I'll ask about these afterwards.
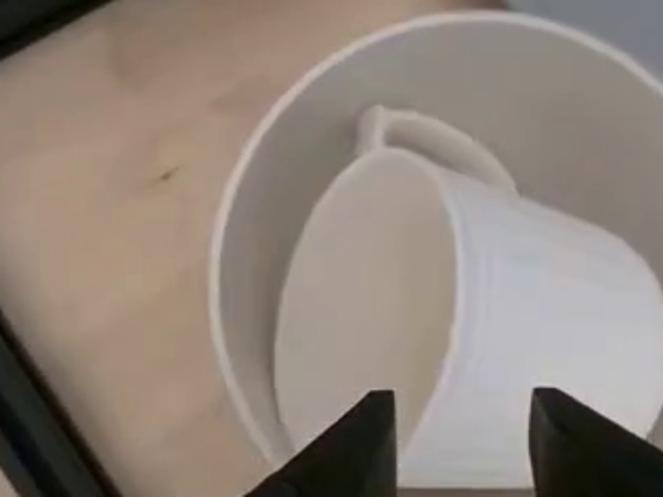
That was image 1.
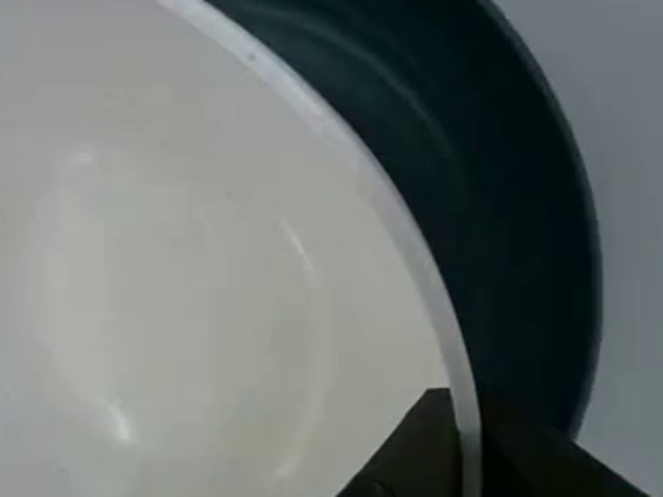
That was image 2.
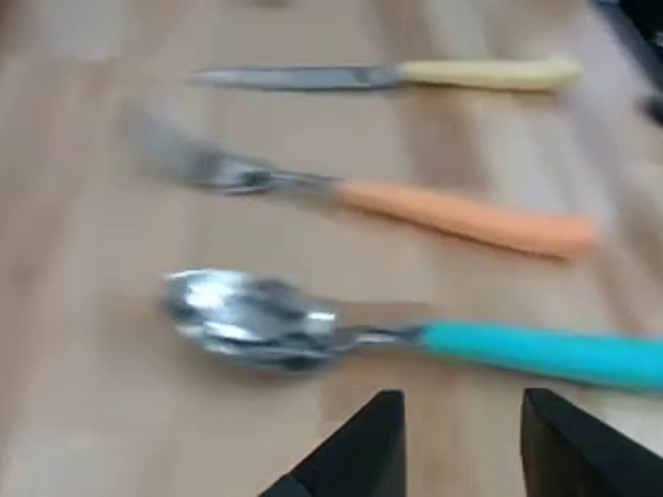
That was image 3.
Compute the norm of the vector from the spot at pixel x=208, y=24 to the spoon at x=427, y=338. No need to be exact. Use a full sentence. In the real scene, the spot at pixel x=208, y=24 and the spoon at x=427, y=338 are separated by 0.24 meters, point to point.
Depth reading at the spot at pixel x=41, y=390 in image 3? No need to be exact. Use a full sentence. From the lens, the spot at pixel x=41, y=390 in image 3 is about 0.21 meters away.
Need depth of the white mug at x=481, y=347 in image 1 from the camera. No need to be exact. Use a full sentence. In camera coordinates, the white mug at x=481, y=347 in image 1 has a depth of 0.15 meters.
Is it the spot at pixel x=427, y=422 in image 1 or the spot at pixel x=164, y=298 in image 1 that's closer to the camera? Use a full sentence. Of the two, the spot at pixel x=427, y=422 in image 1 and the spot at pixel x=164, y=298 in image 1, the one nearest the camera is the spot at pixel x=427, y=422 in image 1.
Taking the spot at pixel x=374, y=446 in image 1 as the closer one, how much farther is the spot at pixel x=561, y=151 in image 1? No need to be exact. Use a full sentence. The extra depth of the spot at pixel x=561, y=151 in image 1 over the spot at pixel x=374, y=446 in image 1 is 0.14 meters.
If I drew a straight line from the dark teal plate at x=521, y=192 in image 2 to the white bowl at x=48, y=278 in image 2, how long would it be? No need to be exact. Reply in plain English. Straight-line distance, the dark teal plate at x=521, y=192 in image 2 to the white bowl at x=48, y=278 in image 2: 0.11 meters.
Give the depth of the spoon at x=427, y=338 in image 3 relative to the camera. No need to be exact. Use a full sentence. The distance between the lens and the spoon at x=427, y=338 in image 3 is 0.23 meters.
